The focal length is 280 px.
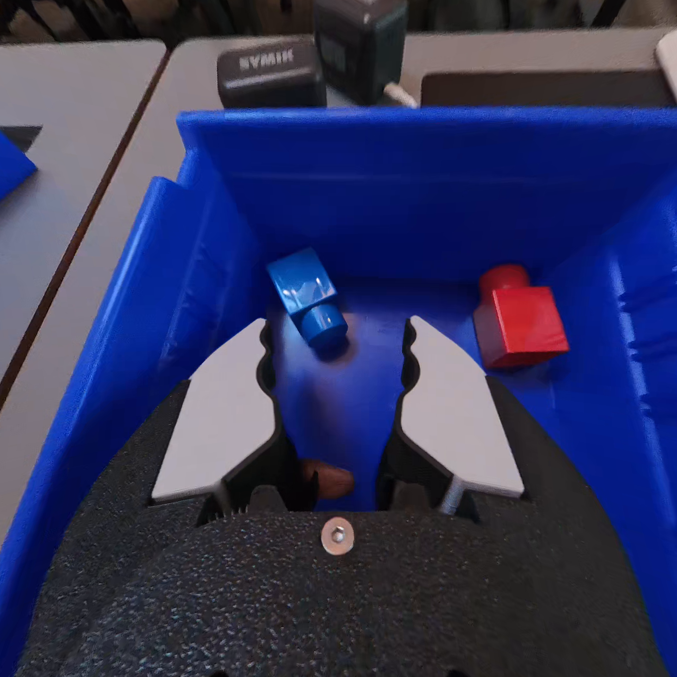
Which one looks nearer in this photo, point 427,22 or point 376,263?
point 376,263

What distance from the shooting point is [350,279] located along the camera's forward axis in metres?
0.20

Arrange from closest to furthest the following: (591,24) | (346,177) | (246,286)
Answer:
(346,177)
(246,286)
(591,24)

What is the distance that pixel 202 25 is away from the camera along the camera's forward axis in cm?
158.9

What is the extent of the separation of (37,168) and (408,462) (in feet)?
1.33

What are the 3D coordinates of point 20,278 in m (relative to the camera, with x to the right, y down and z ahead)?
(-0.251, -0.047, 0.224)

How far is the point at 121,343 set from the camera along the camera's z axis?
9.5 centimetres

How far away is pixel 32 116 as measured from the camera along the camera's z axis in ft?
0.96

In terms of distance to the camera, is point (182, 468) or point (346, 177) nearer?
point (182, 468)

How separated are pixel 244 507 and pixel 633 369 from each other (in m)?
0.16

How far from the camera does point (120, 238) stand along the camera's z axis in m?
0.23

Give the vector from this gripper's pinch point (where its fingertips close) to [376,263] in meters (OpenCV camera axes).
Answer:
(0.024, -0.040, 0.041)

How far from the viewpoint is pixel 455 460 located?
0.07 m

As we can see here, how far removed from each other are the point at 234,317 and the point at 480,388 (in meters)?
0.13

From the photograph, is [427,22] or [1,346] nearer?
[1,346]

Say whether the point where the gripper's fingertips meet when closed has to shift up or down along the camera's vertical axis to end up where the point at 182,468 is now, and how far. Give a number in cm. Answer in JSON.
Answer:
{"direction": "down", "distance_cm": 3.9}

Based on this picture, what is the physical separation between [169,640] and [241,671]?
1.1 cm

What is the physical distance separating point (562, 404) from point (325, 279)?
151 mm

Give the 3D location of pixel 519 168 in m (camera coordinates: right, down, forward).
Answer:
(0.074, -0.070, 0.117)

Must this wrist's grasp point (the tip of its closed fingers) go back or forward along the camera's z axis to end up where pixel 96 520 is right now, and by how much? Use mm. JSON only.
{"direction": "back", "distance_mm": 88}

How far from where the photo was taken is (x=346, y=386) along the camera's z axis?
17.8 centimetres

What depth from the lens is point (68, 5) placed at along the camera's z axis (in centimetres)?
138.5

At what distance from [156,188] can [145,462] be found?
9.6cm

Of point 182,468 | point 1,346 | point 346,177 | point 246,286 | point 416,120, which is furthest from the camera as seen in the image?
point 1,346

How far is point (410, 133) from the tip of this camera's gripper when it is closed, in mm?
83

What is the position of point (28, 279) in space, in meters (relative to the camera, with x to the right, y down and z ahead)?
(-0.244, -0.046, 0.223)

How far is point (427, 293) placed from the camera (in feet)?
0.64
